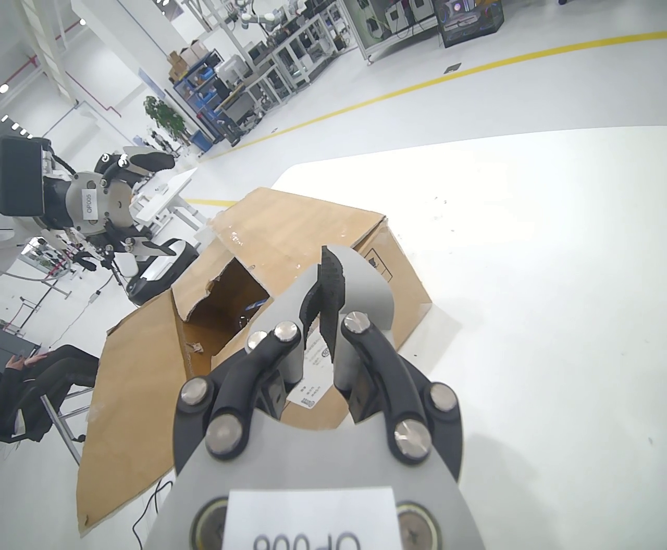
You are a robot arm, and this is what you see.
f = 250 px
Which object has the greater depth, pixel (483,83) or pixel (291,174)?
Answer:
Pixel (483,83).
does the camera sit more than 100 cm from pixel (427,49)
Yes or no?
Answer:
Yes.
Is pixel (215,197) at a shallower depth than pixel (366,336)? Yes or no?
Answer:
No.
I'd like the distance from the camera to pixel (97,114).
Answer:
The depth is 466 cm.
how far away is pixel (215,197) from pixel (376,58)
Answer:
roughly 275 cm
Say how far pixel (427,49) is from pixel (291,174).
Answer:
Straight line: 264 cm.
